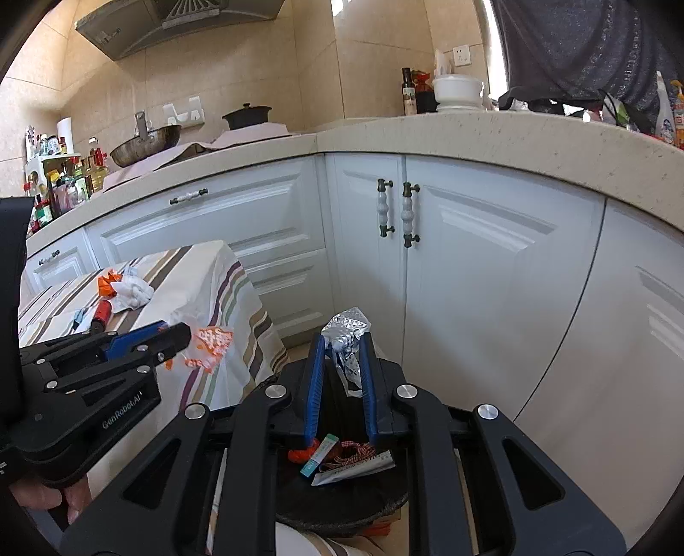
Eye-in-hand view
the point at (308, 122) depth: 108.6 cm
the point at (254, 226) depth from viewpoint: 75.6 cm
est. distance the point at (504, 258) to the point at (339, 215): 55.0 cm
point-to-point distance the point at (308, 122)–the point at (254, 226): 67.1 cm
